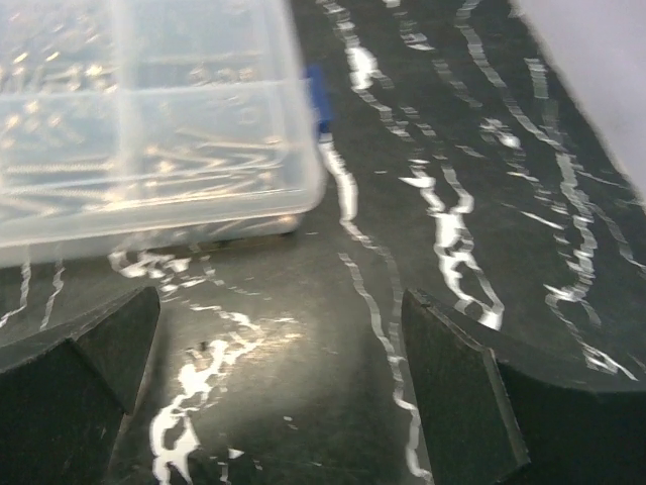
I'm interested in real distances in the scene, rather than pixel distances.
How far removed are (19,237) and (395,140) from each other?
163 mm

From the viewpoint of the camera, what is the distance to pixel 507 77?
246 millimetres

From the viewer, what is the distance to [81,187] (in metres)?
0.141

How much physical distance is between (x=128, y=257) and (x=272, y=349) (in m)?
0.069

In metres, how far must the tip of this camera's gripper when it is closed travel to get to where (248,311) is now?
0.031

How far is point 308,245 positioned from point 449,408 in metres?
0.100

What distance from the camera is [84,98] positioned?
0.495 feet

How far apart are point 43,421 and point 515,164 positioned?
8.71 inches

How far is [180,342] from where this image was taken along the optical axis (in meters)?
0.165

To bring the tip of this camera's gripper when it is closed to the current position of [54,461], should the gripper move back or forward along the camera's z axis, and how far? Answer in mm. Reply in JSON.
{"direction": "back", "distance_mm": 64}

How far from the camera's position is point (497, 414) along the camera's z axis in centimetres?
8.1

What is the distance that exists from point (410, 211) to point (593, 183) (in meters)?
0.102

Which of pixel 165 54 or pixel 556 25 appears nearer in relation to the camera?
pixel 165 54

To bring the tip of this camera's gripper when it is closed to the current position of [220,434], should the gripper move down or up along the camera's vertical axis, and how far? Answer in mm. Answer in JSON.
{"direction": "down", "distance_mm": 51}

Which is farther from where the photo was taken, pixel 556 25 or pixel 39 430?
pixel 556 25

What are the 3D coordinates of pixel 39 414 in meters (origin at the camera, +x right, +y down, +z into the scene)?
(-0.054, 0.033, 0.079)

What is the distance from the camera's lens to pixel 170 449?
15.2 cm

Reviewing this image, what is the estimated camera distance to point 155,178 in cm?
14.6

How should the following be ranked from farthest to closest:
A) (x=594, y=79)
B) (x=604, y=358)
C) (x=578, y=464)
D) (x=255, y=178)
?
(x=594, y=79) → (x=604, y=358) → (x=255, y=178) → (x=578, y=464)

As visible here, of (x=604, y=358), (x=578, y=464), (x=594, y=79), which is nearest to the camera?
(x=578, y=464)

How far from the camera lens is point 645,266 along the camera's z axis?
217mm

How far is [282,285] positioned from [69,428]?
10.1 centimetres

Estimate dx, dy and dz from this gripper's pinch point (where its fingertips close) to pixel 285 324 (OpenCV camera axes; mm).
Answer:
(1, 14, 27)

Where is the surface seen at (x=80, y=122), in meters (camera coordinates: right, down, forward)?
(-0.085, -0.042, 0.148)

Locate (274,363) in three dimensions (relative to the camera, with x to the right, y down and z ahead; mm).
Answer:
(-19, 47, 169)

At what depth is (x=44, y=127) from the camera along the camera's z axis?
0.477 ft

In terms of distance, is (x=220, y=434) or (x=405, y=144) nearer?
(x=220, y=434)
